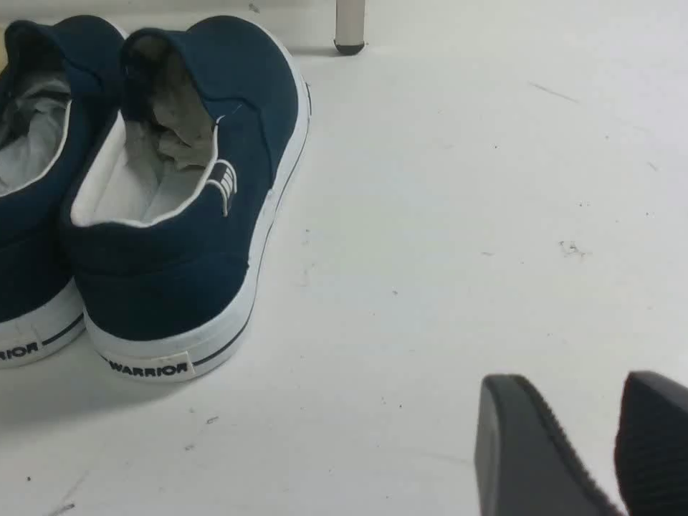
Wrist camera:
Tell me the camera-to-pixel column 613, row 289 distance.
30.5 cm.
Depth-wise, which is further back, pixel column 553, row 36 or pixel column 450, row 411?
Pixel column 553, row 36.
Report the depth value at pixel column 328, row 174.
37.3 cm.
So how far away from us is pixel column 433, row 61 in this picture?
47.5 cm.
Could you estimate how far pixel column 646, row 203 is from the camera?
35.1 cm.
